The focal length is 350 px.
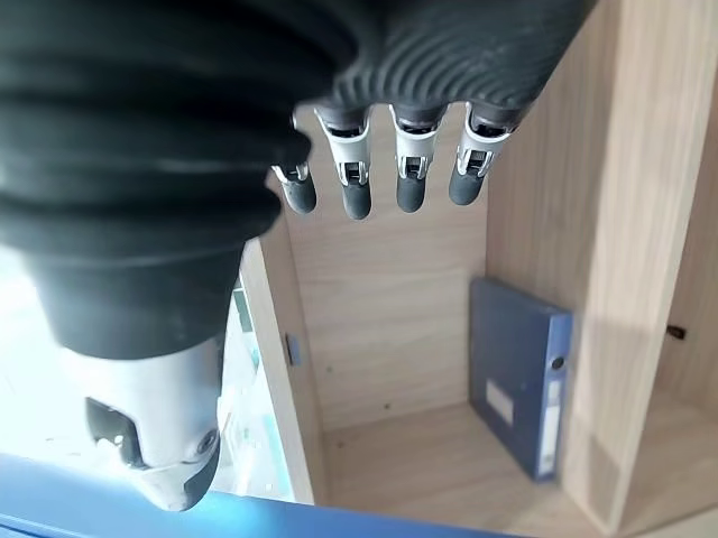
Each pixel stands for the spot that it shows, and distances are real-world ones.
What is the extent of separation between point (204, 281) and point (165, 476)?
0.052 meters

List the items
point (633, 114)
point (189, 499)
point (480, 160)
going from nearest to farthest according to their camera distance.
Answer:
1. point (189, 499)
2. point (480, 160)
3. point (633, 114)

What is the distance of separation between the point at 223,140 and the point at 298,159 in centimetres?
2.9

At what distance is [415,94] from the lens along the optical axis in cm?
8.8

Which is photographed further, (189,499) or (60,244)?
(189,499)

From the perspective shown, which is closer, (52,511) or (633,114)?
(52,511)

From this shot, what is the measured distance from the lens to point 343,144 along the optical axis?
0.509ft

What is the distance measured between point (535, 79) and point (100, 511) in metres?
0.261

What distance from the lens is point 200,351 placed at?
0.068m

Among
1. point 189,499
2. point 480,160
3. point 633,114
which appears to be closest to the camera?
point 189,499

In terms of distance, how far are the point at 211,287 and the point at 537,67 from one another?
90mm

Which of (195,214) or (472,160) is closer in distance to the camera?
(195,214)

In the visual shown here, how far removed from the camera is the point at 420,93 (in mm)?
87

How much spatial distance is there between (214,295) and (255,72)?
3.7cm

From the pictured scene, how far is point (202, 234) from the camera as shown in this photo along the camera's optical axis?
5.2 centimetres

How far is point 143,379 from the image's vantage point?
0.065 meters

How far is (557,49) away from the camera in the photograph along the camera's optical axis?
0.260ft

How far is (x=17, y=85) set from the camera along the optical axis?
0.037 metres

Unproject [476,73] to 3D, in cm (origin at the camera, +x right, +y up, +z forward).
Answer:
(3.2, 5.0, 8.4)

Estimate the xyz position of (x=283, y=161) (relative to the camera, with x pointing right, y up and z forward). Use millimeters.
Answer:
(-10, 22, 63)

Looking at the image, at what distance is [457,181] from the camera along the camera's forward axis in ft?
0.615

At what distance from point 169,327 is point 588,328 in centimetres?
50.9

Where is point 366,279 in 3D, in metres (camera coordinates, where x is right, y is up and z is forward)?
(0.045, 0.010, 0.622)
